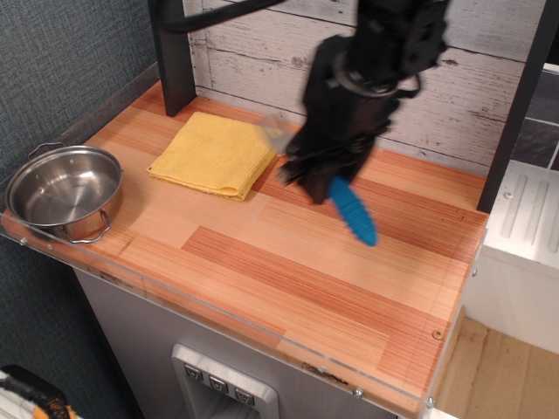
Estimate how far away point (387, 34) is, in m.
0.286
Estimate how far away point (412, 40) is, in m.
0.277
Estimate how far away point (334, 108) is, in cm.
34.1
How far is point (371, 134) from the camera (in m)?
0.374
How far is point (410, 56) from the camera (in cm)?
29.0
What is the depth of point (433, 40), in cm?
29.2
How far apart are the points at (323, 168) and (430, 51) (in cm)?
9.9
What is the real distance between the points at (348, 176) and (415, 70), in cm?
11.8
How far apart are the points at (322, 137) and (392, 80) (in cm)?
5.6
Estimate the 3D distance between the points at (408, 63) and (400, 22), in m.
0.024
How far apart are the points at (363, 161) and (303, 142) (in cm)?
7.1
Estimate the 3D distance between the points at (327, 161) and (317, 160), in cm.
0.7
